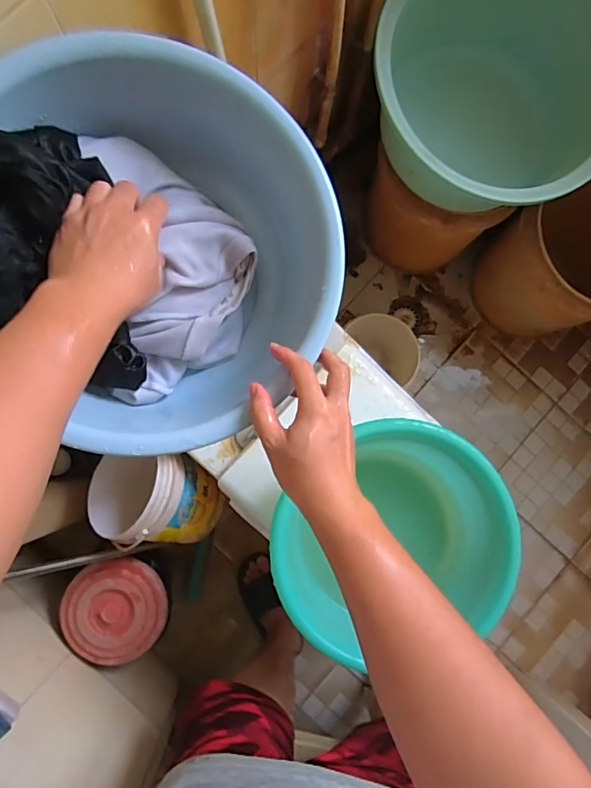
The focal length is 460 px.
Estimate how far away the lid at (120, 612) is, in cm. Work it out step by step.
Edges: (58, 610), (169, 610)
Actual size ≈ 22.8 cm
Size in the image = 169 - 58 = 111 px
Distance = focal length × actual size / size in the image = 460 × 22.8 / 111 = 94.5 cm
